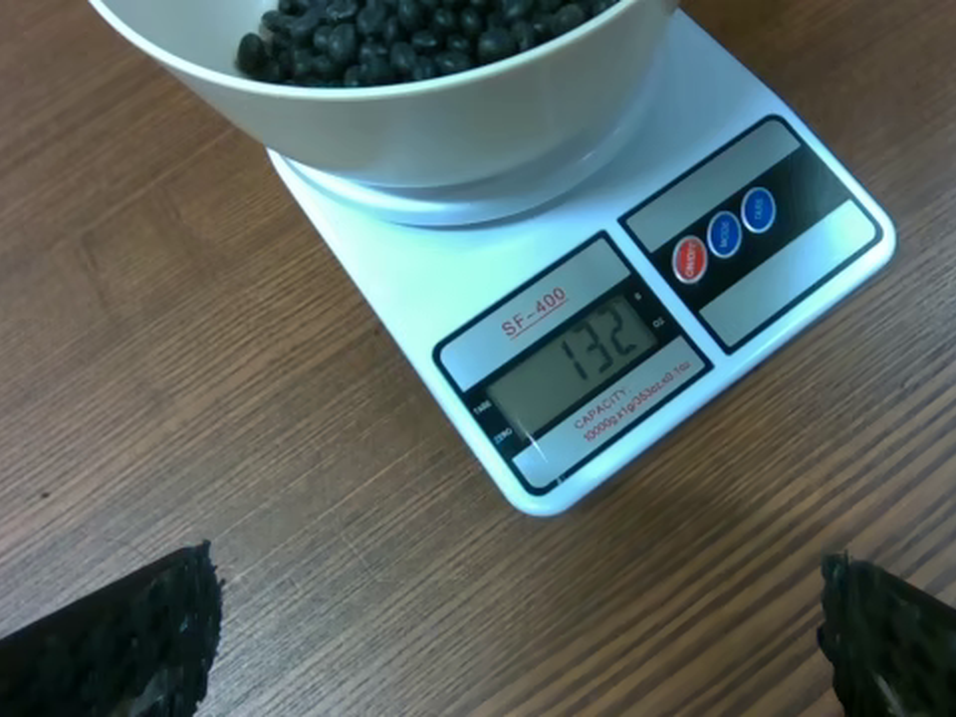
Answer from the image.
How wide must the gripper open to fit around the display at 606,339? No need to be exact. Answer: 2 cm
